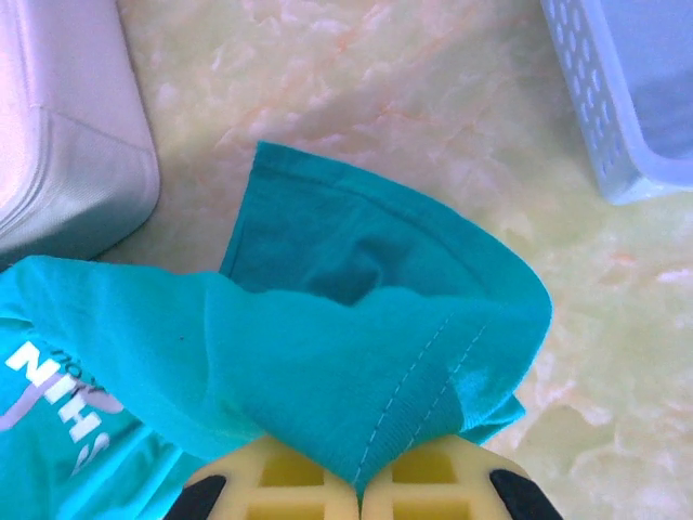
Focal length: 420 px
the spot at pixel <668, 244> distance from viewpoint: 8 in
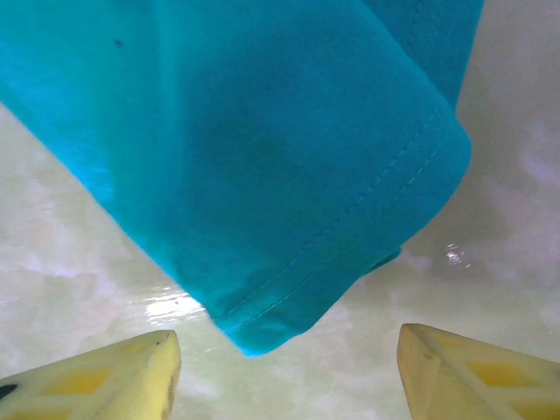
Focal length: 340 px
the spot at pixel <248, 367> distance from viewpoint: 5 in
